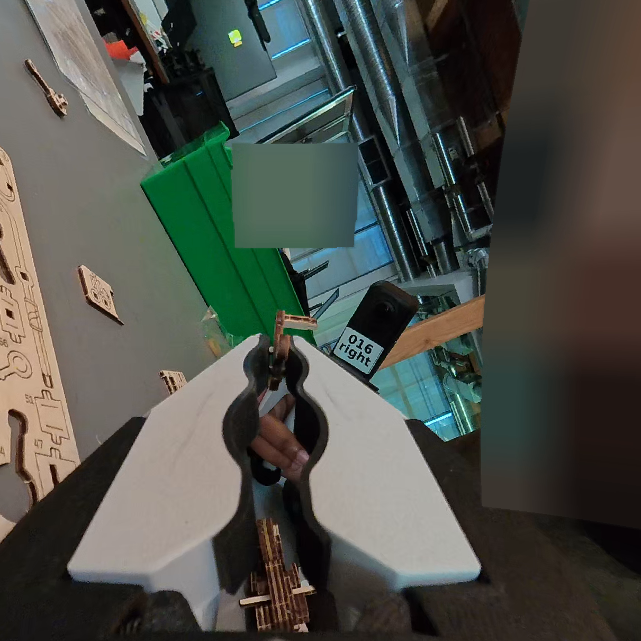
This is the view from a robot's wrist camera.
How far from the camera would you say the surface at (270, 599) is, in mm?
211

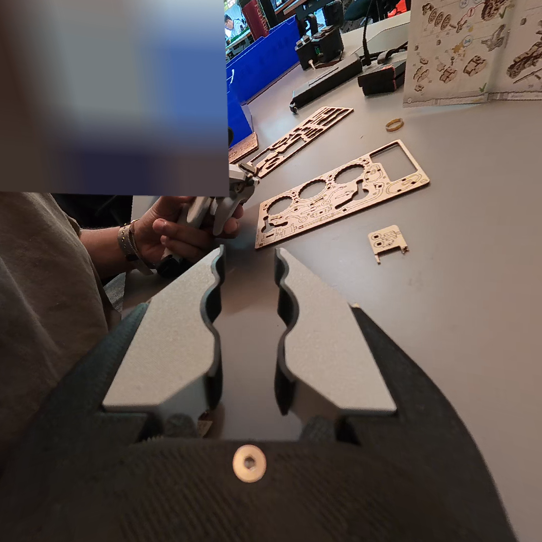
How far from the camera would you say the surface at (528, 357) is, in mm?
133

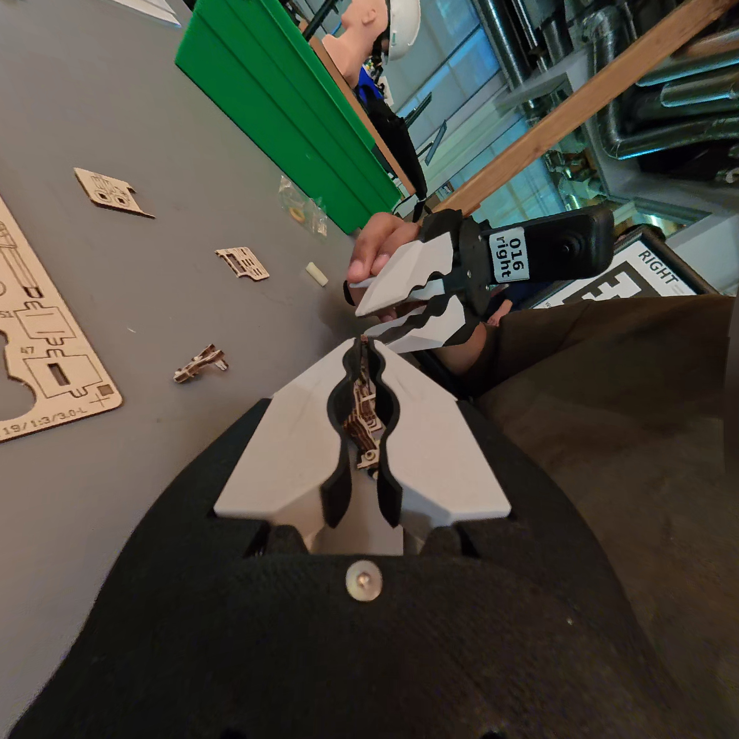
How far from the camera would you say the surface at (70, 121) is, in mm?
176

